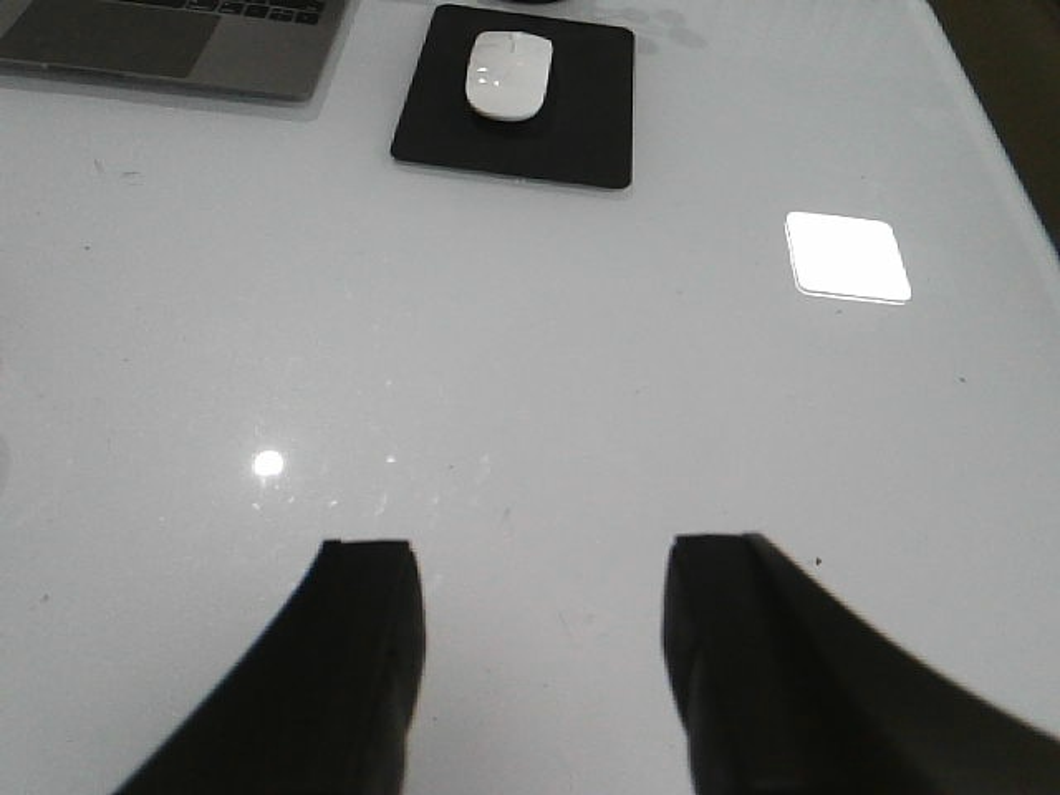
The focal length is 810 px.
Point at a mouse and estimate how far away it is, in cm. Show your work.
Position in the image: (509, 65)
Opposite edges: (468, 70), (547, 81)
Size in pixels = √((547 − 468)² + (81 − 70)²) = 80 px
Real size ≈ 5.6 cm
Depth = focal length × real size / size in pixels = 810 × 5.6 / 80 = 56.7 cm
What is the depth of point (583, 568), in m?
0.376
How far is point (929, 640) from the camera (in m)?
0.371
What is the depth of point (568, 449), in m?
0.416
